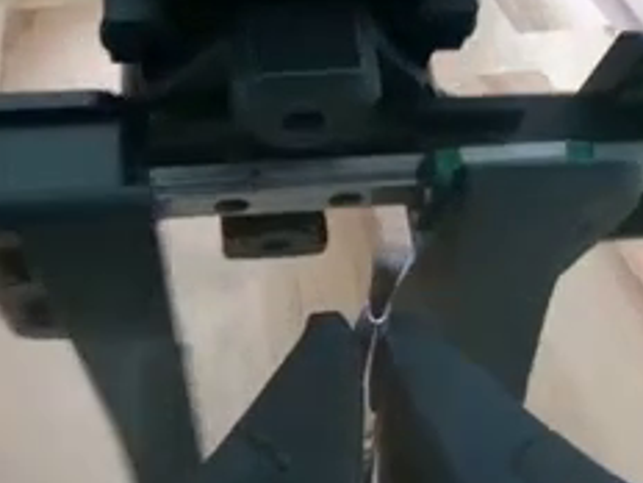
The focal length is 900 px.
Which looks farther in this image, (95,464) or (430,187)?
(95,464)

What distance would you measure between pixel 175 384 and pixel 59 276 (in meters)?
0.025

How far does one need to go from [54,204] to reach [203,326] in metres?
0.158

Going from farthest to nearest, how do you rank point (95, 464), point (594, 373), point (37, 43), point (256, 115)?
1. point (37, 43)
2. point (594, 373)
3. point (95, 464)
4. point (256, 115)

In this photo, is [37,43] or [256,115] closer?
[256,115]

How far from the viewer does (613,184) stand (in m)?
0.148

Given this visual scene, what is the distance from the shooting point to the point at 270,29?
13.6 cm

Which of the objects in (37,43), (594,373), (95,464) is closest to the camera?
(95,464)

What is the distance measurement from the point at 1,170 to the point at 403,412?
7.6 cm

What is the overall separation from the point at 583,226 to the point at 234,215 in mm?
59

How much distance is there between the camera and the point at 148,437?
0.471 feet

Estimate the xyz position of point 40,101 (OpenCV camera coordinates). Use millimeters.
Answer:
(-44, -22, 137)

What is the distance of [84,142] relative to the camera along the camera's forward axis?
13.4cm

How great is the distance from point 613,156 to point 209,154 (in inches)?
2.63

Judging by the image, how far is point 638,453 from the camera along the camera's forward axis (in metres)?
0.256

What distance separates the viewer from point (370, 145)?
0.149 meters

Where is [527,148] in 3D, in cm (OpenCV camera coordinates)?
(3.2, -1.5, 14.4)

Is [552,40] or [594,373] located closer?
[594,373]

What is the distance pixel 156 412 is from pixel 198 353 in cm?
13.2

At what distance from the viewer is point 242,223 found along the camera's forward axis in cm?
16.4

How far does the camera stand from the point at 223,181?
0.491 feet

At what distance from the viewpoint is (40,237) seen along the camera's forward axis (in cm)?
12.8

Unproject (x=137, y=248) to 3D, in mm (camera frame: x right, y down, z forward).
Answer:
(-27, 1, 132)
